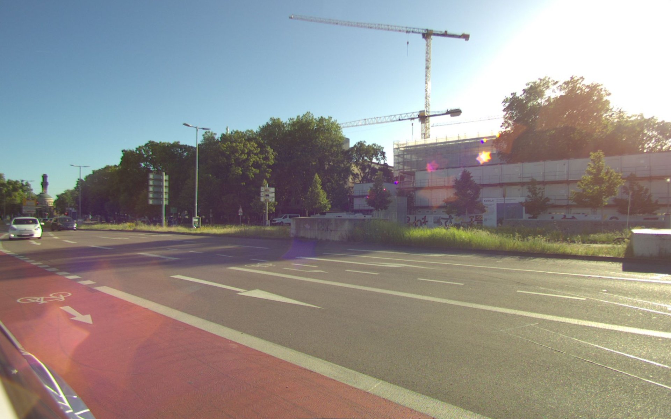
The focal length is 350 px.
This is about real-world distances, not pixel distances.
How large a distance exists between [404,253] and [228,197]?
2078 inches

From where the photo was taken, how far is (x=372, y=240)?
15460mm

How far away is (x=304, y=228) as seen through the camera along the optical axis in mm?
18029

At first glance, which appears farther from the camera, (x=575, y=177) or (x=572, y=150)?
(x=572, y=150)

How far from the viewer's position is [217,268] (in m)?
9.72

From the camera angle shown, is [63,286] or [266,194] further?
[266,194]

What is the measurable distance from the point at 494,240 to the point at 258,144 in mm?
61581

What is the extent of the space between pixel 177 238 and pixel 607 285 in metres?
22.1

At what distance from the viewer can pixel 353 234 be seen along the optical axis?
649 inches

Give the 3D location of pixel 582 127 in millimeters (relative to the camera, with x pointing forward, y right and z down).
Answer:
(46510, 33583, -10437)

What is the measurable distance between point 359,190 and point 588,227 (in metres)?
46.6

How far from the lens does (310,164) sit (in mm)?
72475

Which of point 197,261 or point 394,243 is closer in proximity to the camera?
point 197,261

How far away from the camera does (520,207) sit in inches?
1701

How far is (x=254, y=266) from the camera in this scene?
1000 cm

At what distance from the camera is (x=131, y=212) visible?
76572 mm

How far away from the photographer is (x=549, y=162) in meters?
43.0

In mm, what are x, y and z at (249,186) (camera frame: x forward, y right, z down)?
(69802, -16254, -4250)

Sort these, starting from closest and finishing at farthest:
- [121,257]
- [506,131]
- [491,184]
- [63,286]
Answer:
[63,286]
[121,257]
[491,184]
[506,131]

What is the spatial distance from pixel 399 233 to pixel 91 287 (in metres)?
10.8

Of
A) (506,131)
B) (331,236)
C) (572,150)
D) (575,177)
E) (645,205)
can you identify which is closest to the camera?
(331,236)

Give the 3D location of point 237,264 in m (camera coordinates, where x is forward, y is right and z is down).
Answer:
(10.35, -2.75, 1.64)

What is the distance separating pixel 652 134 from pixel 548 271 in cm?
6396
